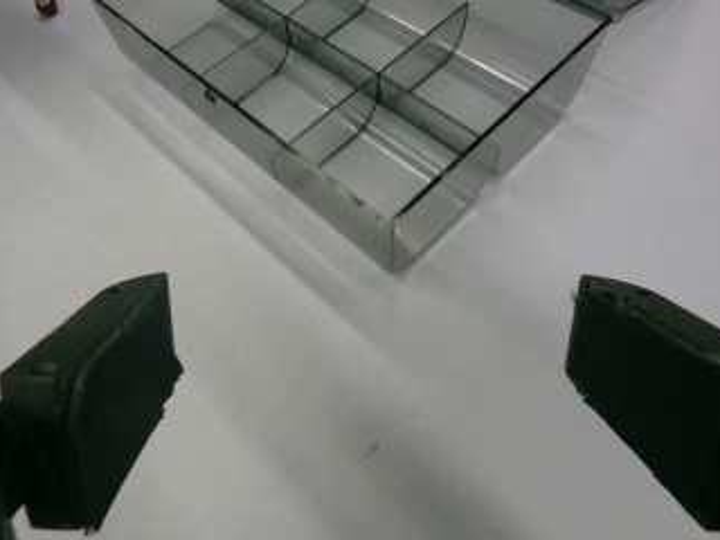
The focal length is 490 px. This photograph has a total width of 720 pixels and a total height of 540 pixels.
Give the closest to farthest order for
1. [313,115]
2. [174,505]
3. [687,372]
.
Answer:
[687,372] → [174,505] → [313,115]

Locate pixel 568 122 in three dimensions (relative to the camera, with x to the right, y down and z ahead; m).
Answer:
(0.092, -0.065, 0.222)

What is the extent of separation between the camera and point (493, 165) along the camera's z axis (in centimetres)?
19.3

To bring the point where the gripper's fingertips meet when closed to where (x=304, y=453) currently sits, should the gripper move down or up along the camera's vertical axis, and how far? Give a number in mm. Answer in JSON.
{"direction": "down", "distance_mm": 55}

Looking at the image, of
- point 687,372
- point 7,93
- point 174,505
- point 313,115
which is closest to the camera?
point 687,372

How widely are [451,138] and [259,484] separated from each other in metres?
0.153

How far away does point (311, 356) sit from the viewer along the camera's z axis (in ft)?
0.586

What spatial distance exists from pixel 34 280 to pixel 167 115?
0.324 ft

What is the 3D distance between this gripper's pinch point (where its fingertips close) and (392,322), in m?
0.073

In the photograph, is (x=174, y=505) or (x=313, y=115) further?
(x=313, y=115)

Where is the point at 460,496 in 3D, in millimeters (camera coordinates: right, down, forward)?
(31, 72, 157)

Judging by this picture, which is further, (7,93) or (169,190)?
(7,93)

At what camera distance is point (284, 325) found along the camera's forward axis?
18.5 cm

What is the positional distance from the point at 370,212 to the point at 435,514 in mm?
97

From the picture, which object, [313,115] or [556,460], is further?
[313,115]

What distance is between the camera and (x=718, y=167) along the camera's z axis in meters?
0.208

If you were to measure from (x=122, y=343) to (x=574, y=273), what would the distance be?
166 mm

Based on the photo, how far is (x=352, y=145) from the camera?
22.0cm

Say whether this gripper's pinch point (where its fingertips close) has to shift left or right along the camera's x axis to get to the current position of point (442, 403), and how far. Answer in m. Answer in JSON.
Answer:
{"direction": "right", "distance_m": 0.026}

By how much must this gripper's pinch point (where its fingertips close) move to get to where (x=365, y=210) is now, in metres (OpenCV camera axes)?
(0.000, -0.025, 0.040)

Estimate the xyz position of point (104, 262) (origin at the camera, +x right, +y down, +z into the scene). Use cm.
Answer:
(-10.8, -0.3, 20.0)

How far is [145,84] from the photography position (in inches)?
9.74

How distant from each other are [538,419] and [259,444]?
0.309 ft

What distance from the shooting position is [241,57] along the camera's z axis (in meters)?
0.223

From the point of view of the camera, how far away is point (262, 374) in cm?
17.6

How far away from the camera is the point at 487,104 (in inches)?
8.94

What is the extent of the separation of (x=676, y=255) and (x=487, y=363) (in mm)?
85
